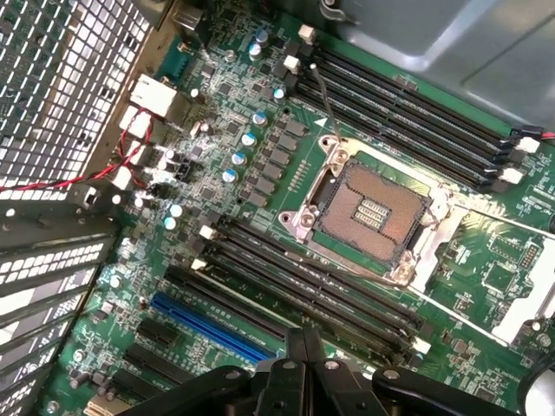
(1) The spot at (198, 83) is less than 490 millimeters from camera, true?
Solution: yes
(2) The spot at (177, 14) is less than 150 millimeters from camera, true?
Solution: no
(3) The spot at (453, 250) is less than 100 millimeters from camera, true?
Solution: no
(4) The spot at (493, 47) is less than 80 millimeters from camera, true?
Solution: no
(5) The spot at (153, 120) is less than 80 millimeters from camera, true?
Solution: no
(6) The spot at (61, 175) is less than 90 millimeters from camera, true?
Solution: no
